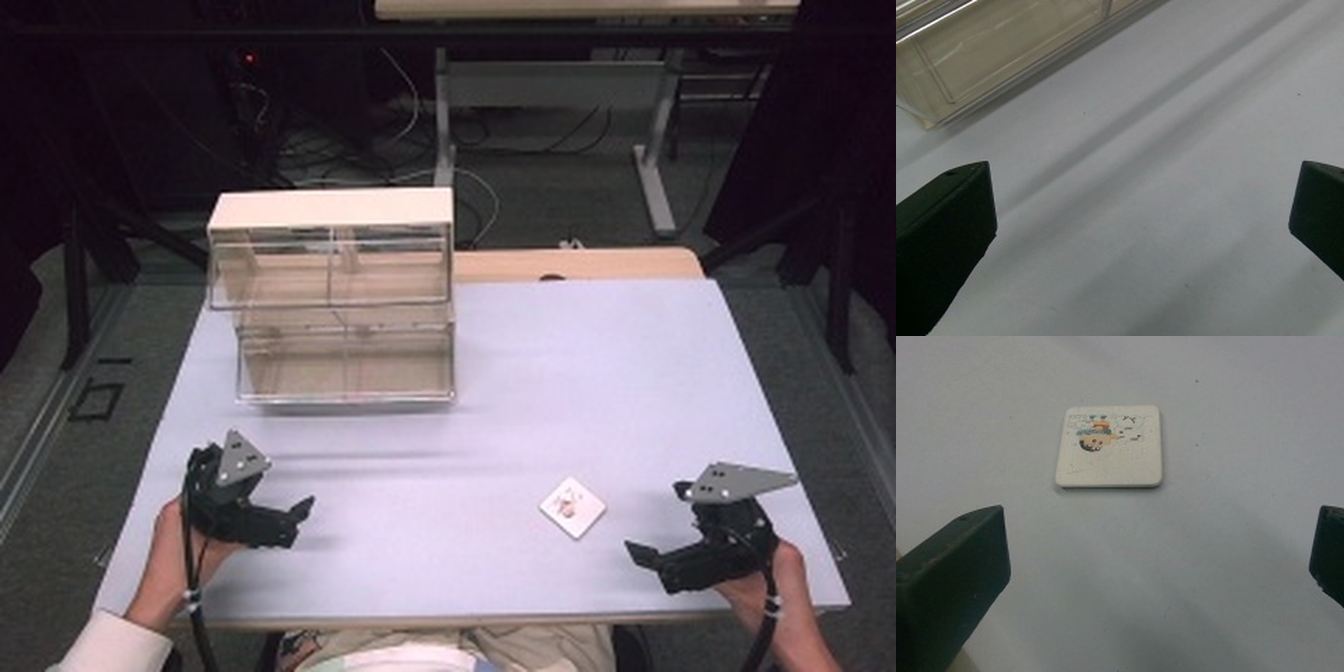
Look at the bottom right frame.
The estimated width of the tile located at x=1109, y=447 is 5.8 centimetres.
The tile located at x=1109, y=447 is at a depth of 18.0 centimetres.
